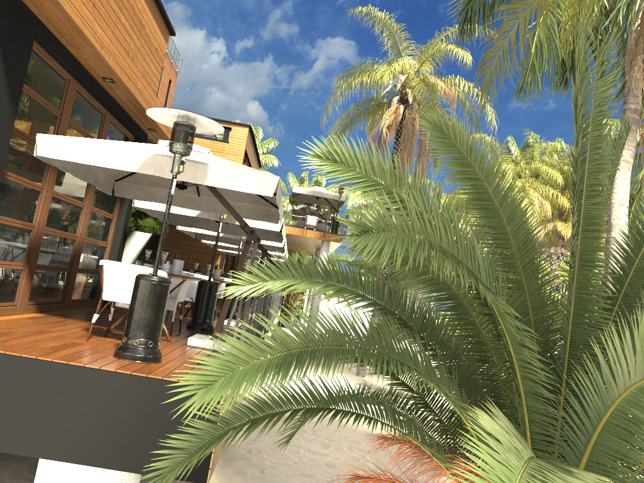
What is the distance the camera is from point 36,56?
5.80 metres

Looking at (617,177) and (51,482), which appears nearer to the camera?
(51,482)

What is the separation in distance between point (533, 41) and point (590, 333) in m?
10.0

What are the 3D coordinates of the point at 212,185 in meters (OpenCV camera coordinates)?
(-1.06, -0.44, 5.43)

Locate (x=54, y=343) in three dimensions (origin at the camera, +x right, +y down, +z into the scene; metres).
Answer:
(-2.32, 0.98, 4.84)

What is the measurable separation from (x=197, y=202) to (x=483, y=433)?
6.08 m

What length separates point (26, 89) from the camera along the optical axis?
568 centimetres

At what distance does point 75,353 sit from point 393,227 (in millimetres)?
3254

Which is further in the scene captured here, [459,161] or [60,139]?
[60,139]

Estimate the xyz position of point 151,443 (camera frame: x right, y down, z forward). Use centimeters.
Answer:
(-126, 157, 413)

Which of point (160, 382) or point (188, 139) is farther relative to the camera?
point (188, 139)

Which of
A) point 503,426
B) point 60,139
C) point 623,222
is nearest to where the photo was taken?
point 503,426

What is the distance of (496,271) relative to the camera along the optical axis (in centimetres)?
433

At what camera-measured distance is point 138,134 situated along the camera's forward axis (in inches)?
357

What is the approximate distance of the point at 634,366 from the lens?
2.68m

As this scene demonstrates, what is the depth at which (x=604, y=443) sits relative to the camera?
10.3 ft

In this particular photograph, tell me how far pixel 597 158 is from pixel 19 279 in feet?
19.5

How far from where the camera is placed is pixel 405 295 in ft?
14.3

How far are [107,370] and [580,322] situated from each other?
334 centimetres

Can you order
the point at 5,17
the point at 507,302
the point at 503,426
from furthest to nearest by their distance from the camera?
the point at 5,17, the point at 507,302, the point at 503,426

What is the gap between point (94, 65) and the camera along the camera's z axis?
651cm

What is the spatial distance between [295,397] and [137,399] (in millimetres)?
1281

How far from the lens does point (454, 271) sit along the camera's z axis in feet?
8.86
